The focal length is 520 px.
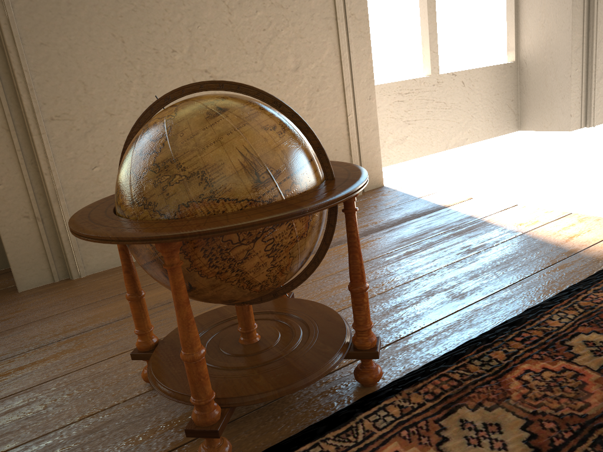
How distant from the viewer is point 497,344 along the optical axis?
8.44ft

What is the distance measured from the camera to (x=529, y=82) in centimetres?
851

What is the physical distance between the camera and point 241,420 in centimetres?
231

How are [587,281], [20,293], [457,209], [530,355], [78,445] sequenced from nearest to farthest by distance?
[78,445] → [530,355] → [587,281] → [20,293] → [457,209]

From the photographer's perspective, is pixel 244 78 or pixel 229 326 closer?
pixel 229 326

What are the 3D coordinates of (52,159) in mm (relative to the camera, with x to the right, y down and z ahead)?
(-2017, -626, 4232)

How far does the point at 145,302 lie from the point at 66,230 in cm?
221

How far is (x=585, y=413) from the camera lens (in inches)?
79.5

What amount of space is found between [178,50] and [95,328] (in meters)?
2.55

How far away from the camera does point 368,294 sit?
134 inches

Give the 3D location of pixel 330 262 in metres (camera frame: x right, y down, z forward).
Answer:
(0.23, 0.20, 4.06)

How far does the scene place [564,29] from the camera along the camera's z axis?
7815mm

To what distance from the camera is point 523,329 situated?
8.77 feet

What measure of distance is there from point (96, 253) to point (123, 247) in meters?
2.29

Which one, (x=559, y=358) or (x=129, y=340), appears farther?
(x=129, y=340)

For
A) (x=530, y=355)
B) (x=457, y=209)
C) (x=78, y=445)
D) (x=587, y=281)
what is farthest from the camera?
(x=457, y=209)

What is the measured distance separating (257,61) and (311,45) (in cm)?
65

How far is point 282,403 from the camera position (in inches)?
94.1

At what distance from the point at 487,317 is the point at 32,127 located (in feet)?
11.9

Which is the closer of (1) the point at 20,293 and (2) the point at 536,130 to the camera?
(1) the point at 20,293

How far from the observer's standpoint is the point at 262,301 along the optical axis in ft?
7.94

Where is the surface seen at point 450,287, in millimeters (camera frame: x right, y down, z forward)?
(951, 326, 3326)

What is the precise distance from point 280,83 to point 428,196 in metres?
1.94
